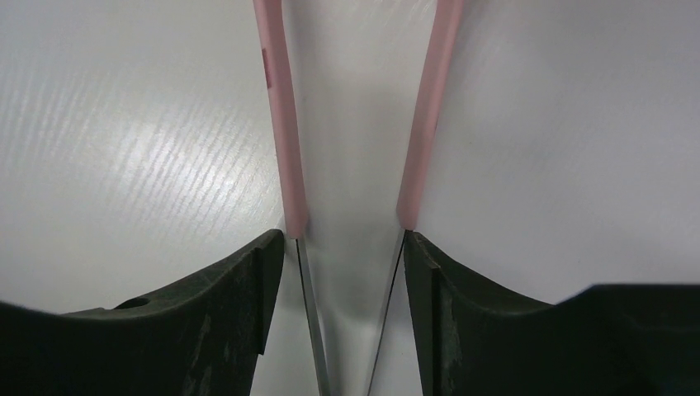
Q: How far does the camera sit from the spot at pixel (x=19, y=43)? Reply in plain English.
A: In camera coordinates, the spot at pixel (x=19, y=43) has a depth of 133 millimetres.
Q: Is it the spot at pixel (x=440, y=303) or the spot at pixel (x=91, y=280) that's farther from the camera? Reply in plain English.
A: When the spot at pixel (x=440, y=303) and the spot at pixel (x=91, y=280) are compared by camera distance, the farther is the spot at pixel (x=91, y=280).
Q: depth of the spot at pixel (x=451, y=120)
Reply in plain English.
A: Seen from the camera, the spot at pixel (x=451, y=120) lies at a depth of 142 millimetres.
